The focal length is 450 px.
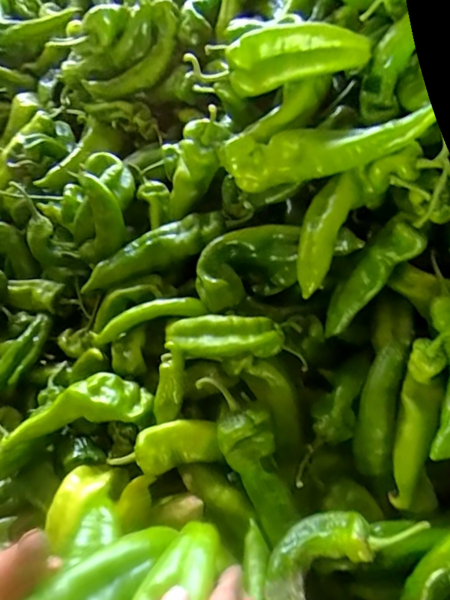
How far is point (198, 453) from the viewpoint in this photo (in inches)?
17.39

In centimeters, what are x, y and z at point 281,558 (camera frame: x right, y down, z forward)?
(4.7, 21.4, 36.9)

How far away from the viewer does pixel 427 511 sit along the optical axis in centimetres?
41.9

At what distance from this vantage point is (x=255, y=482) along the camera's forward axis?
41.5 cm

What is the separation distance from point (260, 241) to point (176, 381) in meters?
0.170

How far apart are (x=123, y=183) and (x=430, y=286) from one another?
0.372 meters

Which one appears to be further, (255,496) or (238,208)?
(238,208)

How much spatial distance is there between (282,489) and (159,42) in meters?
0.582

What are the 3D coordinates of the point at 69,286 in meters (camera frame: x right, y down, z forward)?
(-0.219, -0.019, 0.629)

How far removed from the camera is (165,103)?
0.645 metres

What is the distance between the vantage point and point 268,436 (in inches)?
16.92

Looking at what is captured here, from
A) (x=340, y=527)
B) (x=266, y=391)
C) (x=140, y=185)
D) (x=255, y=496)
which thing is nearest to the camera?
(x=340, y=527)

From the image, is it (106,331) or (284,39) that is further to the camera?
(106,331)

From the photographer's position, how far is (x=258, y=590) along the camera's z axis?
1.193 ft

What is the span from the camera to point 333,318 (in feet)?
1.584

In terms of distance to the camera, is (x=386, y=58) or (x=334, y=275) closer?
(x=386, y=58)

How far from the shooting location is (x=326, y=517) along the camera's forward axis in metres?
0.385

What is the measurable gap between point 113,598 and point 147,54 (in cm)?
61.4

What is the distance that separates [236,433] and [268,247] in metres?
0.194

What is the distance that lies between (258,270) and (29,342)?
31.6 cm

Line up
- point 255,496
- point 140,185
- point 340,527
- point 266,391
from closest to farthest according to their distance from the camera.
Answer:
point 340,527, point 255,496, point 266,391, point 140,185

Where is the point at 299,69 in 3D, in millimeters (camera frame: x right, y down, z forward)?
(73, -226, 438)

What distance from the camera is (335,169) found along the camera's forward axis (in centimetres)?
43.4
